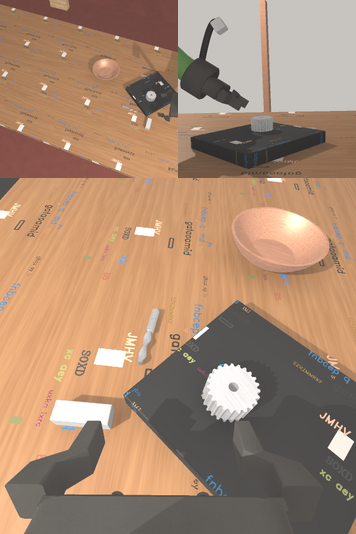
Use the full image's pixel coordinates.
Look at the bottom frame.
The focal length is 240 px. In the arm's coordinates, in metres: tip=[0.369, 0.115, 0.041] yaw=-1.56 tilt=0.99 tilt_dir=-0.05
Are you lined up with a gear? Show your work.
Gear: pixel (228, 398)
Going straight down, the gripper lands at: (165, 450)
Offset right in the picture ≈ 0.044 m
Offset up in the picture ≈ 0.030 m
Picture right, in the arm's axes = (cos(yaw), sin(yaw)) = (cos(-1.56), sin(-1.56)) = (0.011, -1.000)
Picture up, in the arm's axes = (-sin(yaw), cos(yaw)) = (1.000, 0.011)
Move = offset right × picture right + offset up × picture up = 0.044 × (0.011, -1.000) + 0.030 × (1.000, 0.011) = (0.030, -0.044) m
Target = tip + move = (0.369, 0.115) + (0.030, -0.044) = (0.399, 0.071) m
Distance to move = √(0.030² + (-0.044)²) = 0.053 m
Lined up (within 0.02 m)? 0.053 ≥ 0.02, so no
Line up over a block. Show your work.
Block: pixel (81, 413)
Going straight down, the gripper lands at: (165, 450)
Offset right in the picture ≈ -0.067 m
Offset up in the picture ≈ 0.024 m
Picture right, in the arm's axes = (cos(yaw), sin(yaw)) = (cos(-1.56), sin(-1.56)) = (0.011, -1.000)
Picture up, in the arm's axes = (-sin(yaw), cos(yaw)) = (1.000, 0.011)
Move = offset right × picture right + offset up × picture up = -0.067 × (0.011, -1.000) + 0.024 × (1.000, 0.011) = (0.023, 0.067) m
Target = tip + move = (0.369, 0.115) + (0.023, 0.067) = (0.392, 0.182) m
Distance to move = √(0.023² + 0.067²) = 0.071 m
Lined up already (within 0.02 m)? 0.071 ≥ 0.02, so no
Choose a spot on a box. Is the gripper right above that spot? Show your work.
Box: pixel (281, 419)
Going straight down, the gripper lands at: (165, 450)
Offset right in the picture ≈ 0.092 m
Offset up in the picture ≈ 0.022 m
Picture right, in the arm's axes = (cos(yaw), sin(yaw)) = (cos(-1.56), sin(-1.56)) = (0.011, -1.000)
Picture up, in the arm's axes = (-sin(yaw), cos(yaw)) = (1.000, 0.011)
Move = offset right × picture right + offset up × picture up = 0.092 × (0.011, -1.000) + 0.022 × (1.000, 0.011) = (0.023, -0.092) m
Target = tip + move = (0.369, 0.115) + (0.023, -0.092) = (0.392, 0.023) m
Distance to move = √(0.023² + (-0.092)²) = 0.095 m
Lined up (within 0.02 m)? 0.095 ≥ 0.02, so no
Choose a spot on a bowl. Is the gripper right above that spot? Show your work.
Bowl: pixel (279, 239)
Going straight down, the gripper lands at: (165, 450)
Offset right in the picture ≈ 0.152 m
Offset up in the picture ≈ 0.287 m
Picture right, in the arm's axes = (cos(yaw), sin(yaw)) = (cos(-1.56), sin(-1.56)) = (0.011, -1.000)
Picture up, in the arm's axes = (-sin(yaw), cos(yaw)) = (1.000, 0.011)
Move = offset right × picture right + offset up × picture up = 0.152 × (0.011, -1.000) + 0.287 × (1.000, 0.011) = (0.289, -0.149) m
Target = tip + move = (0.369, 0.115) + (0.289, -0.149) = (0.658, -0.034) m
Distance to move = √(0.289² + (-0.149)²) = 0.325 m
Lined up (within 0.02 m)? 0.325 ≥ 0.02, so no
